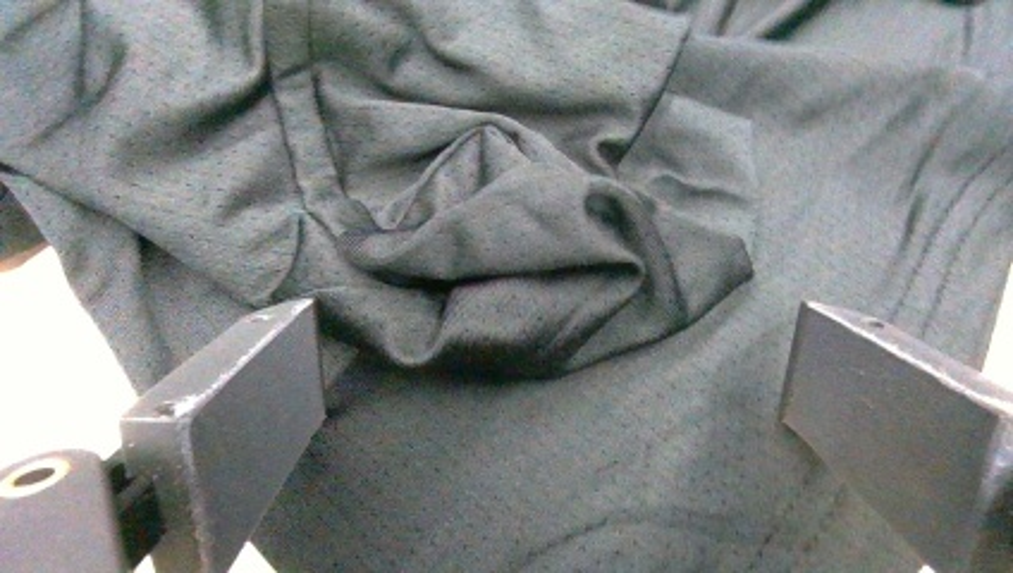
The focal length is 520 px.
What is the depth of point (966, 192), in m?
0.124
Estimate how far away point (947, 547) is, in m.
0.064
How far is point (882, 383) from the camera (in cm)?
7.2
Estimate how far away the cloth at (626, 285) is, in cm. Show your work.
Actual size ≈ 18.6 cm
Endpoints: (75, 285), (999, 285)
Apparent size = 999 - 75 = 924 px
Distance from the camera = focal length * actual size / apparent size = 520 * 18.6 / 924 = 10.5 cm
